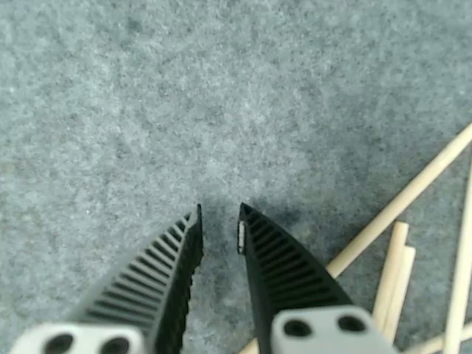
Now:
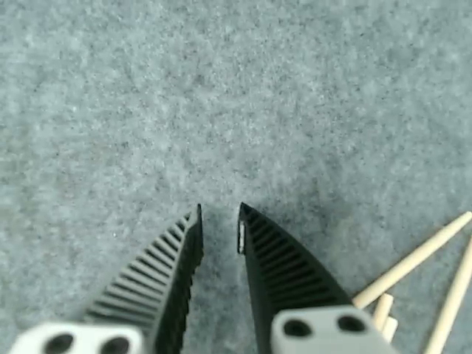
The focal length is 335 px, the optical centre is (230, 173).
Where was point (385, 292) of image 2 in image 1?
[397, 220]
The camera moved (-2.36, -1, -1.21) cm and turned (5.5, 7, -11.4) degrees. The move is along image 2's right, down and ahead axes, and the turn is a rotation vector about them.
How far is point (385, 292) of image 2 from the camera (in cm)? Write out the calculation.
In image 1: (397, 220)
Lens distortion: small
With the camera's turn undone = (397, 220) rotated by (-5.5, -7, 11.4) degrees = (337, 277)
Shift in x = 337 - 385 = -48 px
Pixels from centre = 337 - 230 = 107 px
Depth = (focal length · move right - pixels from centre · move ahead) / shift = (335 · (-2.36) - 107 · (-1.21)) / (-48) = (-790.6 - (-129.47)) / (-48) = -661.13 / (-48) = 13.8 cm
